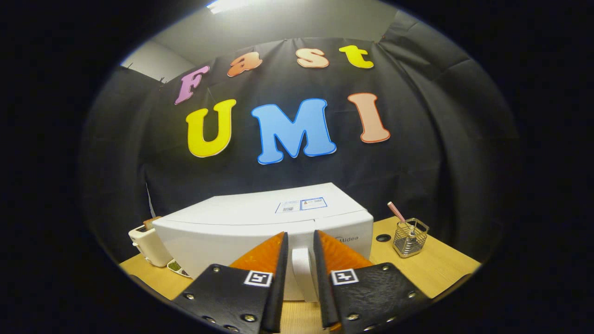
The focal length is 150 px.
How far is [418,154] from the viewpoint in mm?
537

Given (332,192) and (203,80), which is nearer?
(332,192)

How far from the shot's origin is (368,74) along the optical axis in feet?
1.927

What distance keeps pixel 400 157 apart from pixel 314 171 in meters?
0.398

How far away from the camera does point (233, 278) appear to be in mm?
60

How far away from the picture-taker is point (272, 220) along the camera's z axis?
19.4cm

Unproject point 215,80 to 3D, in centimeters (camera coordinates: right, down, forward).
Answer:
(-52.2, -64.9, 64.0)

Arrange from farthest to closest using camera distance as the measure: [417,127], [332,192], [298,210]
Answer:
[417,127] → [332,192] → [298,210]

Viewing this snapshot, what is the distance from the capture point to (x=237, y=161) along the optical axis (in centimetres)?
63.8

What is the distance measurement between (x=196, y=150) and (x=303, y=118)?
569 mm

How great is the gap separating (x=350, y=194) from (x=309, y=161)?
0.772 ft

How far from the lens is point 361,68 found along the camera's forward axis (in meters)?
0.591

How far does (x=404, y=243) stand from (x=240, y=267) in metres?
0.409

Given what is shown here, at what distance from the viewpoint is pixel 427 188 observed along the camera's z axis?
0.520 m

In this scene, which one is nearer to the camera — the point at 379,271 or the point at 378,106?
the point at 379,271

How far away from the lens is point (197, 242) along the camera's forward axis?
0.165m

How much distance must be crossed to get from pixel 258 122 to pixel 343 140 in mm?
383

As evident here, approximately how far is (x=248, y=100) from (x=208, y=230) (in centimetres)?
68.7

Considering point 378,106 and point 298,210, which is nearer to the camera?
point 298,210

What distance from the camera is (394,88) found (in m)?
0.552

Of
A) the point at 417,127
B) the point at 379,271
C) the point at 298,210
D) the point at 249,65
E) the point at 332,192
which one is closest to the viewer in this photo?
the point at 379,271

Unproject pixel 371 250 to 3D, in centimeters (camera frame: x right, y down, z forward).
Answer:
(22.0, 27.4, 37.6)

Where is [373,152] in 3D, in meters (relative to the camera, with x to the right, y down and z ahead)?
(0.313, -0.100, 0.600)
